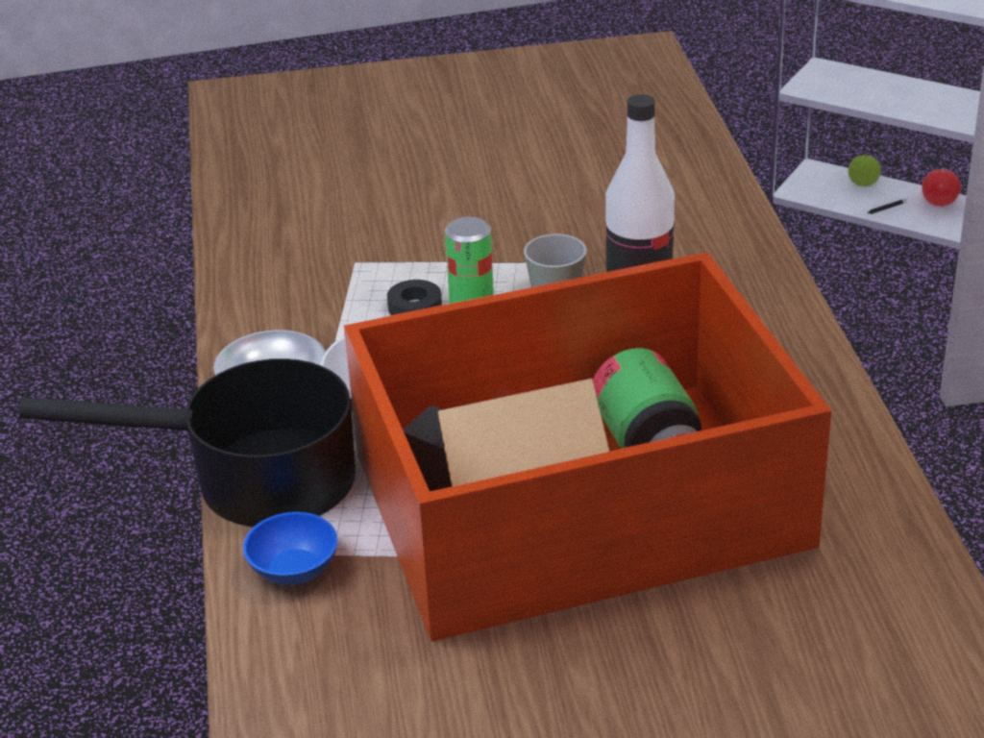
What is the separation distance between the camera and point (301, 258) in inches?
87.81

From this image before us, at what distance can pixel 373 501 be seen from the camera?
183.3 centimetres

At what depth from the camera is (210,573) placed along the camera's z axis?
175.2 cm

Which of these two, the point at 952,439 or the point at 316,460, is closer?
the point at 316,460

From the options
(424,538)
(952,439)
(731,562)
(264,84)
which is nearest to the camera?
(424,538)

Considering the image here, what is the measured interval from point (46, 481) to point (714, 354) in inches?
64.37

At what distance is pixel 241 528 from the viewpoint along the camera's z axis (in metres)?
1.806

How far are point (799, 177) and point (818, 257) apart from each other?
30.6 cm

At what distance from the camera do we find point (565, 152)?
7.964 ft

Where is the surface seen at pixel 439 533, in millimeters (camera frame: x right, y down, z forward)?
(-47, 149, 1589)

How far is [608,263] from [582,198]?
1.128 ft

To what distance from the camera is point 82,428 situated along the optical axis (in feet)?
10.709

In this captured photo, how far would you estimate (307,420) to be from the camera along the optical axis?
1921mm

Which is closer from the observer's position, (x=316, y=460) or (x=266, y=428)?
(x=316, y=460)

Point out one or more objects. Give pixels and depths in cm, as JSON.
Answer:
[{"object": "bowl", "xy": [290, 548], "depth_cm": 177.1}, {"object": "pot", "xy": [250, 426], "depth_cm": 192.1}]

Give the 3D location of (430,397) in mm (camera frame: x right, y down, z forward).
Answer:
(-66, 30, 1865)

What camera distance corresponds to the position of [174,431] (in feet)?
10.640

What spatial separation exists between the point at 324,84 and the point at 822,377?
999mm
